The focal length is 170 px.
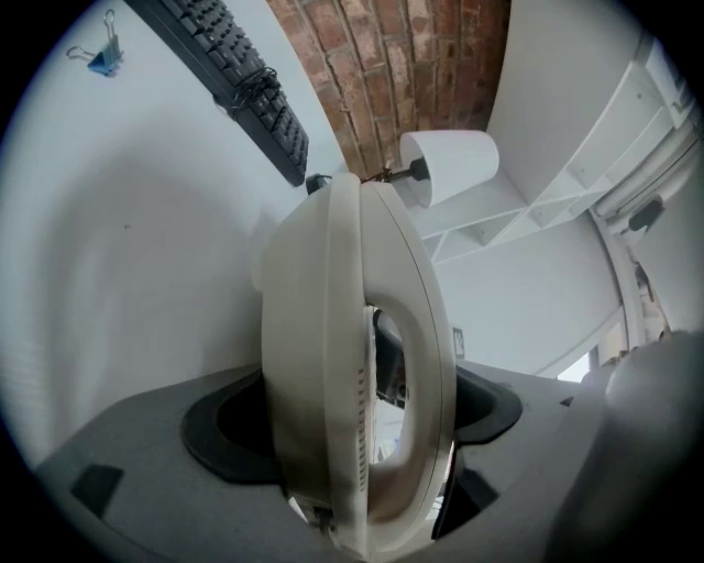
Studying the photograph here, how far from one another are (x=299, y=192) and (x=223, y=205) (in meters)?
0.157

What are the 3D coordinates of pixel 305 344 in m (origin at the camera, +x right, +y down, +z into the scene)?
(-0.021, 0.028, 0.067)

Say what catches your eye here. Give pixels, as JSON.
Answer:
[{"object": "handset", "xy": [424, 362]}]

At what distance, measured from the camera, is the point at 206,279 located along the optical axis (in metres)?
0.085

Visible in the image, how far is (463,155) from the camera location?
0.224m

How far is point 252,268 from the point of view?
0.422 ft

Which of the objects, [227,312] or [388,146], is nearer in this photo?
[227,312]

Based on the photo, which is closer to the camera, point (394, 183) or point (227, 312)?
point (227, 312)

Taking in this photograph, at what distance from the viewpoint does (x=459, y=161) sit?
22.8cm

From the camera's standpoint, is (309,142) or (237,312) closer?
(237,312)

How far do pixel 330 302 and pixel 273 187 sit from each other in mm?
183

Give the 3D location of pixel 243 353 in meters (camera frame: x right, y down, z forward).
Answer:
(-0.081, 0.053, 0.103)

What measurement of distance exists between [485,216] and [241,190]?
1.507ft

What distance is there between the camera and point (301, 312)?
2.80 inches

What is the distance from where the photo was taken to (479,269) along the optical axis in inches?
32.41

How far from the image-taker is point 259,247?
0.139 metres

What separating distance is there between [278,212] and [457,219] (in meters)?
0.364

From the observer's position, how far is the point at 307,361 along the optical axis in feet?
0.215
